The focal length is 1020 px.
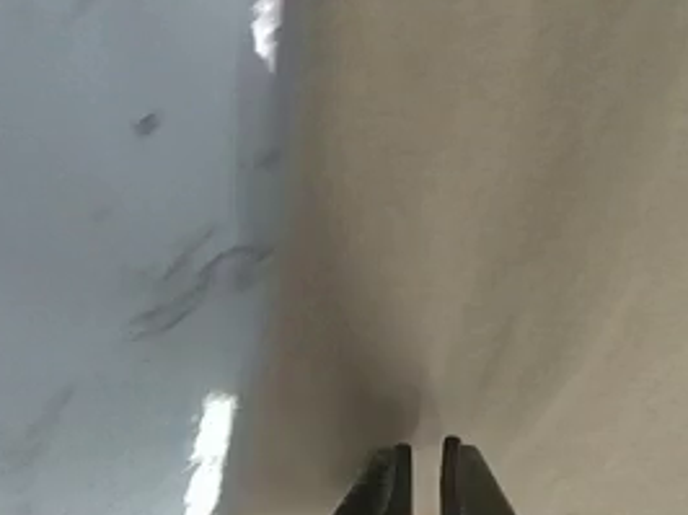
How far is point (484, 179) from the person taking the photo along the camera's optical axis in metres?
0.14

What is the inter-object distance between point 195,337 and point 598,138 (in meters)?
0.06

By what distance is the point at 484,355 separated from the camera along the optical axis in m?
0.15

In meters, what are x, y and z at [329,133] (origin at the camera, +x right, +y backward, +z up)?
(-0.001, -0.125, 0.015)

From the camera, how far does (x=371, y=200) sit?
13.1 cm

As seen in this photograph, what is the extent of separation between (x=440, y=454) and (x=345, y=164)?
54mm

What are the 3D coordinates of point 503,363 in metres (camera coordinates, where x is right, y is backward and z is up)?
(0.024, -0.152, -0.016)

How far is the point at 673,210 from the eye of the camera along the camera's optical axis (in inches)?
5.86

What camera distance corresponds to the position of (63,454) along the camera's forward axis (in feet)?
0.46

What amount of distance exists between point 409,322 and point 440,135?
0.091ft

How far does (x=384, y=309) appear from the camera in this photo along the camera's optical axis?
0.459 ft

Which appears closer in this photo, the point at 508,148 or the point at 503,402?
the point at 508,148

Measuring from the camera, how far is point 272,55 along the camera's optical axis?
0.12 metres

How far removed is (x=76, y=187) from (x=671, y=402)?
0.11 metres

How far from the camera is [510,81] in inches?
5.06

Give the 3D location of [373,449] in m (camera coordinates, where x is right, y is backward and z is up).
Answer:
(0.005, -0.153, -0.029)

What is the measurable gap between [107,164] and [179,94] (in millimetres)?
12

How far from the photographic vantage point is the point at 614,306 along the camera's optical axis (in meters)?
0.15

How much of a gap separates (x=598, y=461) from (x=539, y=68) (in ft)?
0.25
